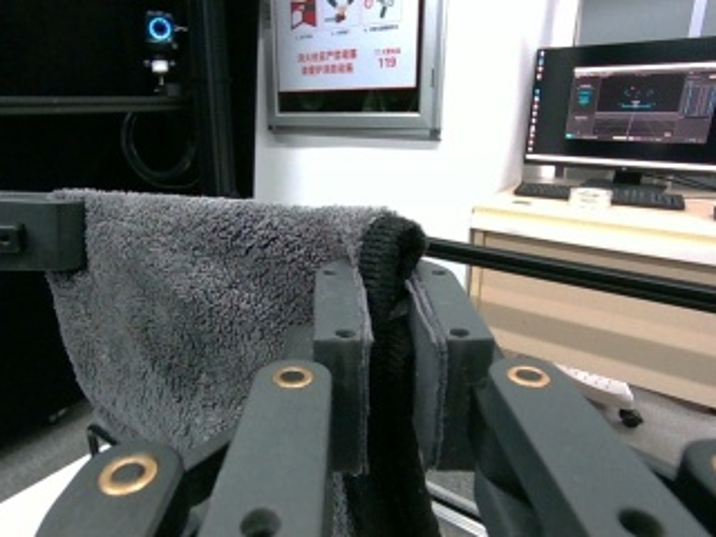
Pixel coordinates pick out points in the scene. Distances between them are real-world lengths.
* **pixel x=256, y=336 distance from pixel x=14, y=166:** 131.0 centimetres
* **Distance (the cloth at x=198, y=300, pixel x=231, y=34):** 139.1 centimetres
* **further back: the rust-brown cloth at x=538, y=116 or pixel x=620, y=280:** no rust-brown cloth in view
